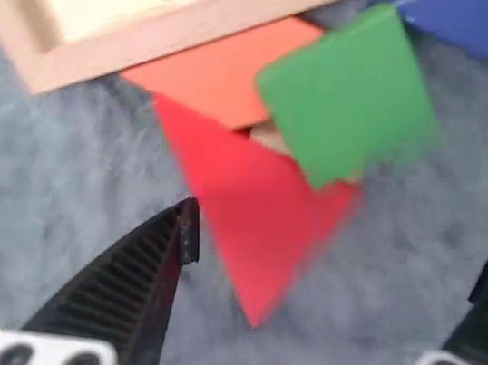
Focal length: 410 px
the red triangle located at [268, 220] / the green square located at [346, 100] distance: 49 mm.
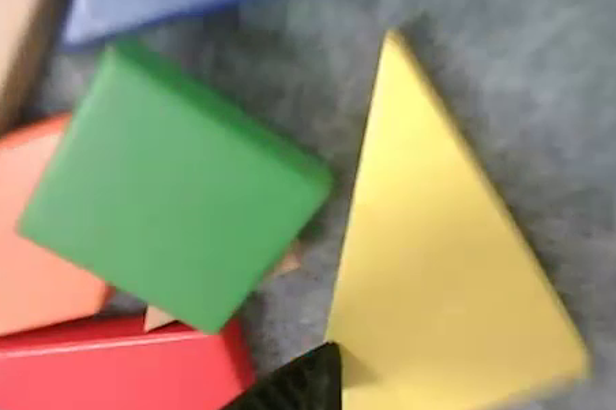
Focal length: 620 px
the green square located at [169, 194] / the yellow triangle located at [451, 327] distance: 58 mm.
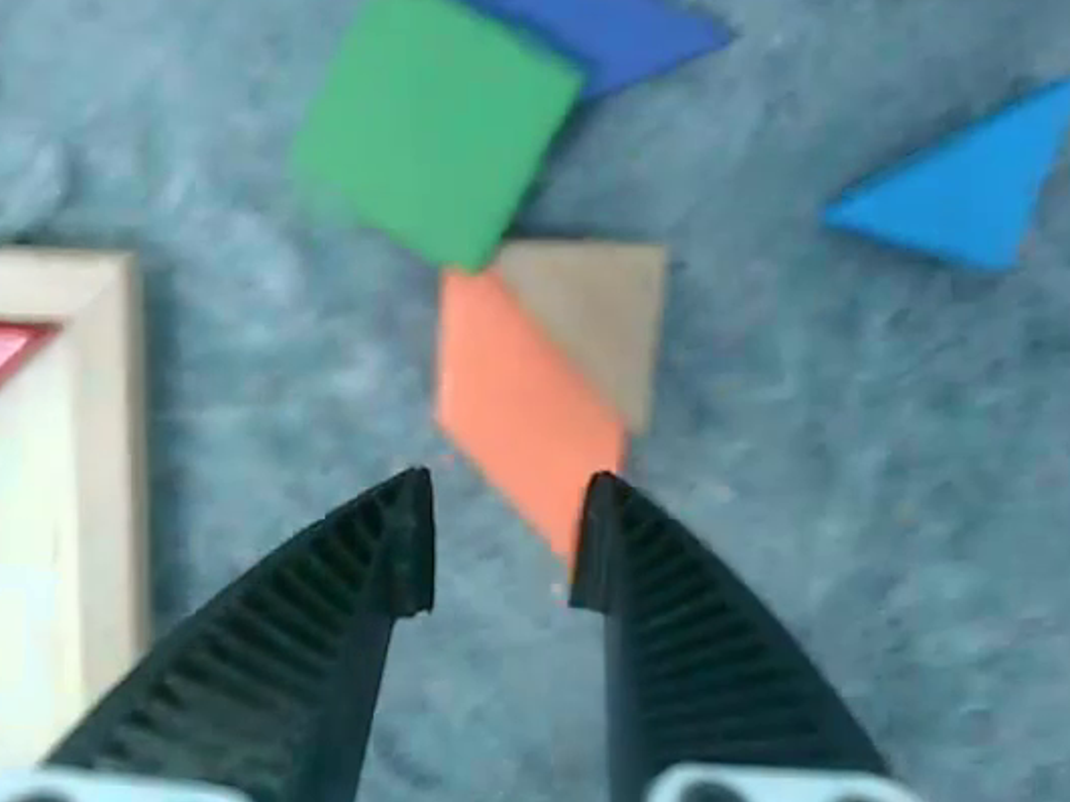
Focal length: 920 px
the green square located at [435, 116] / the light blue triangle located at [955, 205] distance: 93 mm.
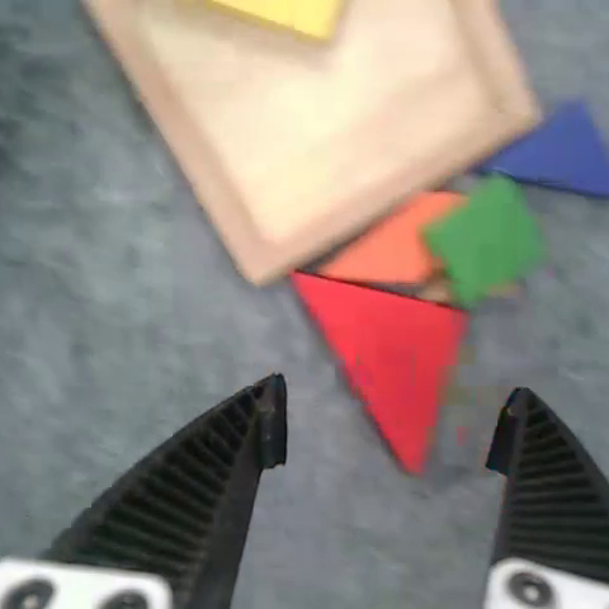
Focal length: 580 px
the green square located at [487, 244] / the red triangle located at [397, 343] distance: 48 mm.
